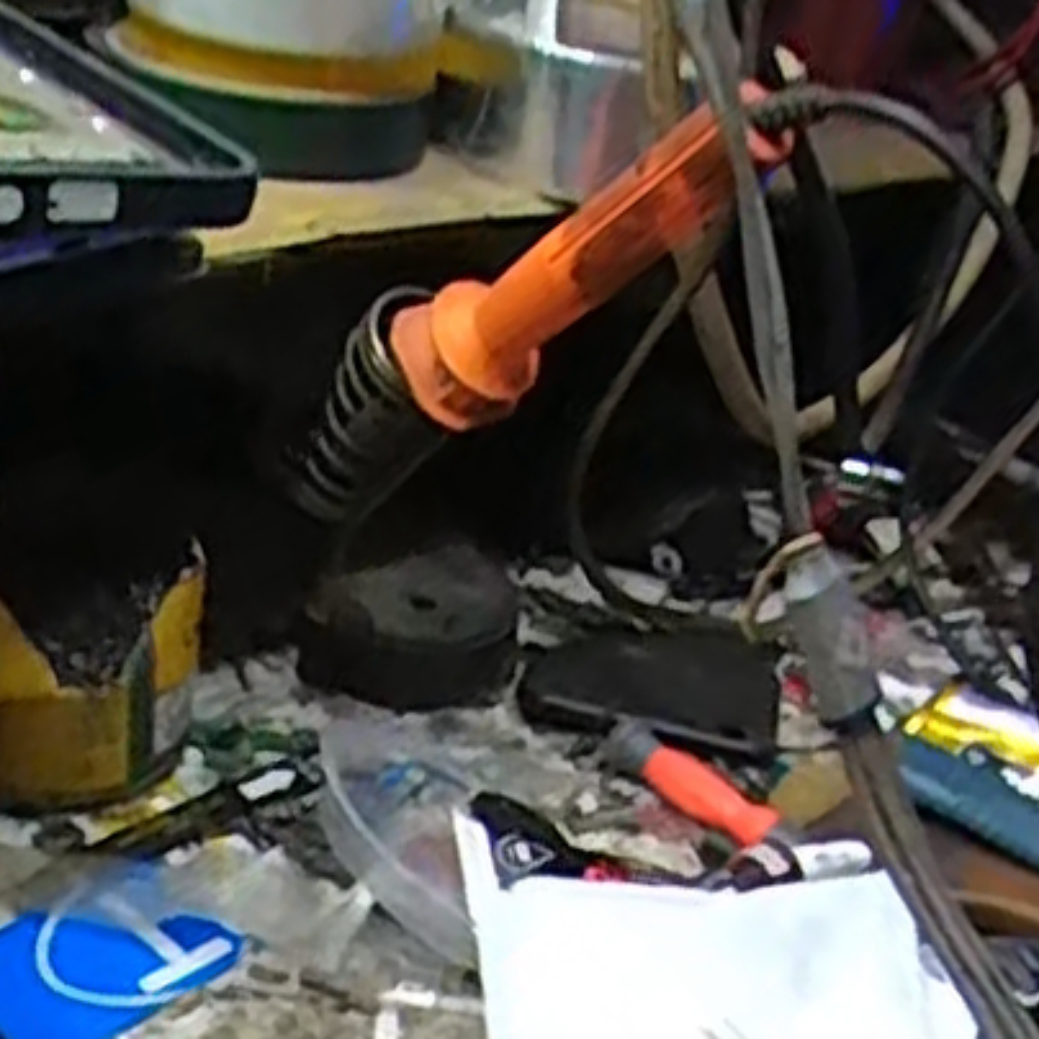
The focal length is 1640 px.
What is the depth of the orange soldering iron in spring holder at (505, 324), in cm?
38.1
